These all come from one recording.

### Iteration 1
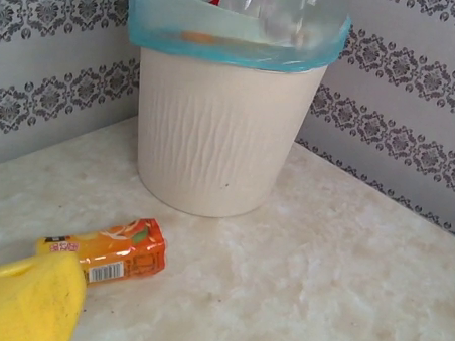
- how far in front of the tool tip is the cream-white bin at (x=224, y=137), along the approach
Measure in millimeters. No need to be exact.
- To be level with the cream-white bin at (x=224, y=137), the gripper must still advance 358 millimetres.

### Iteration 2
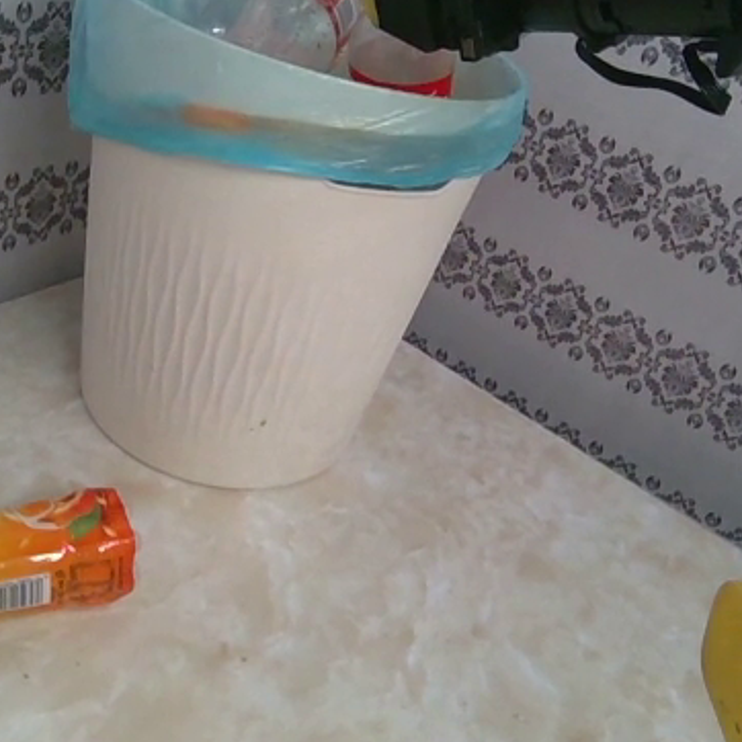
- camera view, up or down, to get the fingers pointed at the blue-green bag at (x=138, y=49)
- In the camera picture, the vertical way to aim at the blue-green bag at (x=138, y=49) is up.

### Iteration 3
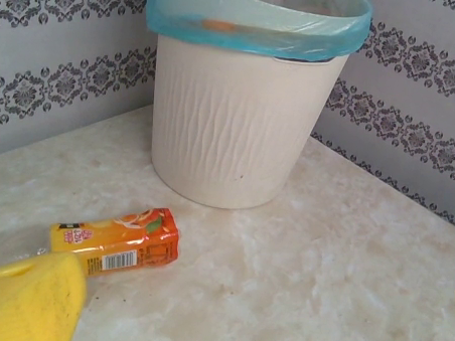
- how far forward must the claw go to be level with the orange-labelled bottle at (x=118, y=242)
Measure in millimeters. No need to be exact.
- The approach depth from the fingertips to the orange-labelled bottle at (x=118, y=242) is about 238 millimetres.
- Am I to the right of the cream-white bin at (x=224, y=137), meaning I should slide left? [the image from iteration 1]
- Yes

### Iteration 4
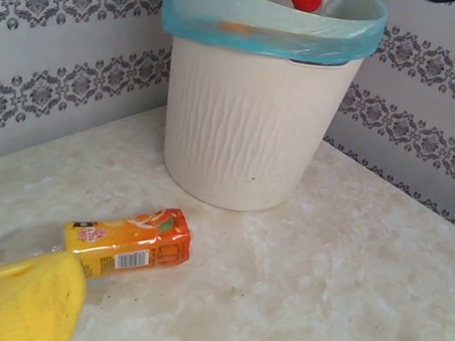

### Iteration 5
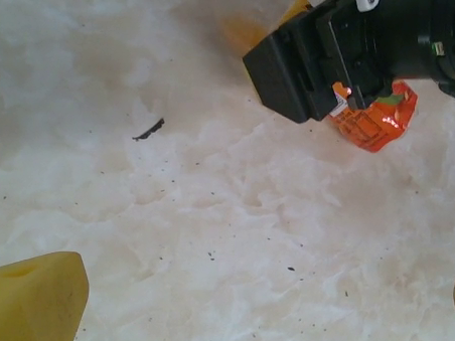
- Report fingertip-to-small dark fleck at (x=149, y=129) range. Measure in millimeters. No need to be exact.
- From the fingertips, the distance to the small dark fleck at (x=149, y=129) comes to 197 millimetres.
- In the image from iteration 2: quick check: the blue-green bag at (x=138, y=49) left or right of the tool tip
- With the gripper as reference, the blue-green bag at (x=138, y=49) sits to the left.
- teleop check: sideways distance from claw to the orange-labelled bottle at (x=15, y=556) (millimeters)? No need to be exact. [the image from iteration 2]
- In the left-right direction, the orange-labelled bottle at (x=15, y=556) is displaced from the claw by 155 millimetres left.
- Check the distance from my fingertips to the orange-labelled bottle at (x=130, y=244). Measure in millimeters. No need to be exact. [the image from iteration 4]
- Measured at the fingertips, my distance to the orange-labelled bottle at (x=130, y=244) is 348 millimetres.
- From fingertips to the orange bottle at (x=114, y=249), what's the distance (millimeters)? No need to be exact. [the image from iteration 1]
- From the end effector fingertips to the orange bottle at (x=114, y=249) it is 365 millimetres.
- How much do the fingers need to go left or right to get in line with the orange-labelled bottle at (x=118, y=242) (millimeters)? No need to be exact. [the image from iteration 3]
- The off-center distance of the orange-labelled bottle at (x=118, y=242) from the gripper centerline is 154 millimetres left.
